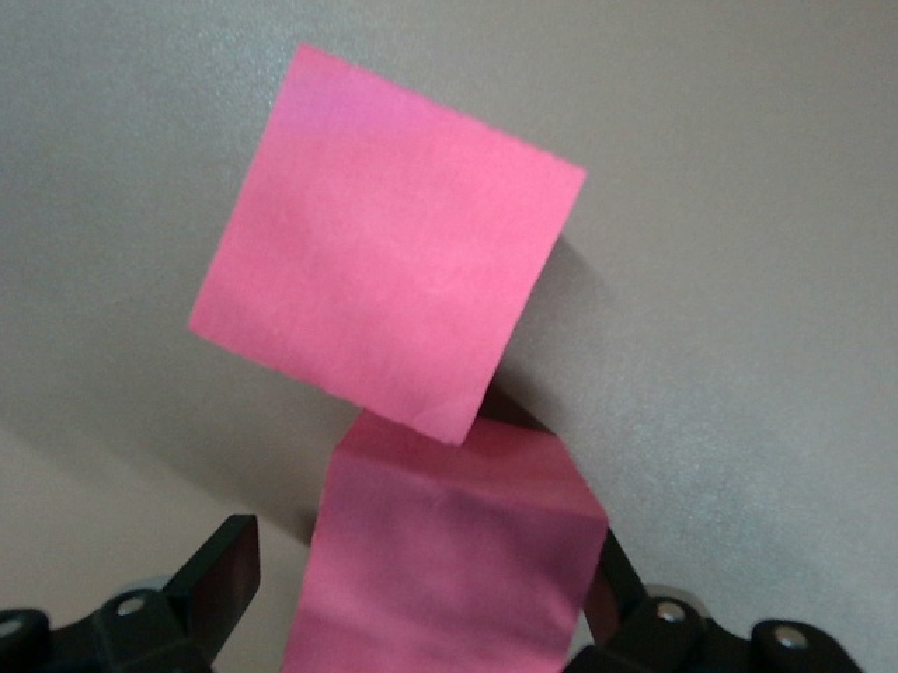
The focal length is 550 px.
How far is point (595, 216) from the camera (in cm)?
16.3
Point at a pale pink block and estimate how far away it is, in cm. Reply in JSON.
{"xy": [394, 227], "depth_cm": 10.3}
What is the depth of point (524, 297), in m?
0.105
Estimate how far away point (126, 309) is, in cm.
16.6
